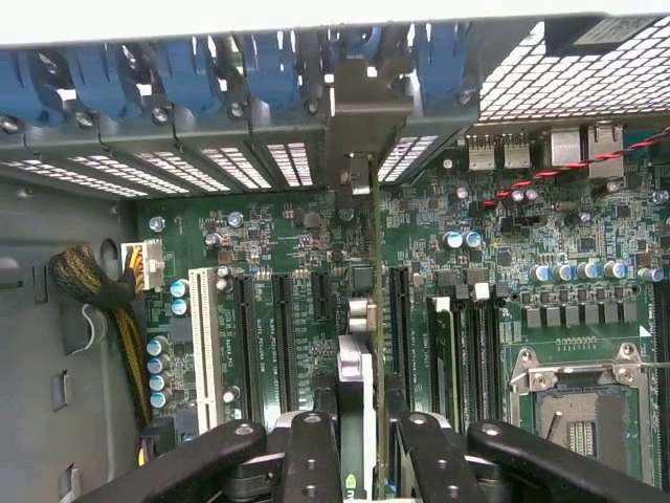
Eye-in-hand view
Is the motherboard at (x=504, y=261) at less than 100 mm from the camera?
no
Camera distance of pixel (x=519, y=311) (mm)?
Estimated at 220 mm.
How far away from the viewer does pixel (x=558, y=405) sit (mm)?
Pixel (x=558, y=405) sits about 219 mm away.
